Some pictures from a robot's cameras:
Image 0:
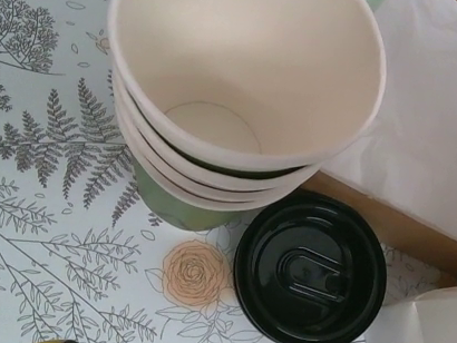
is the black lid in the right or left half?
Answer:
Right.
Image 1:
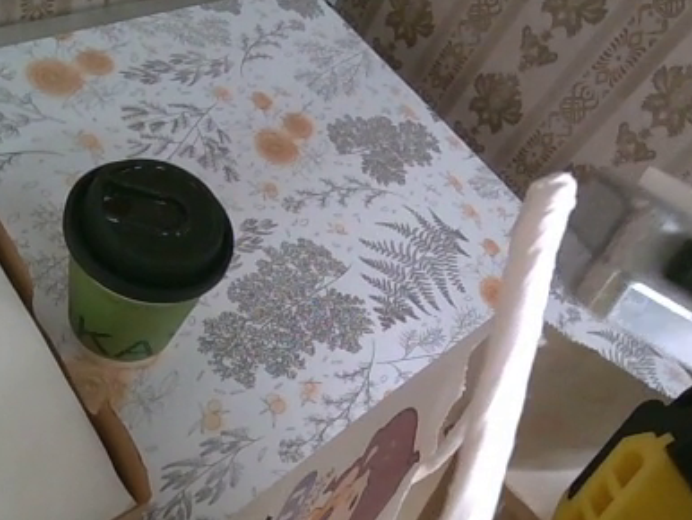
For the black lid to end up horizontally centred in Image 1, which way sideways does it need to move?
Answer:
Right.
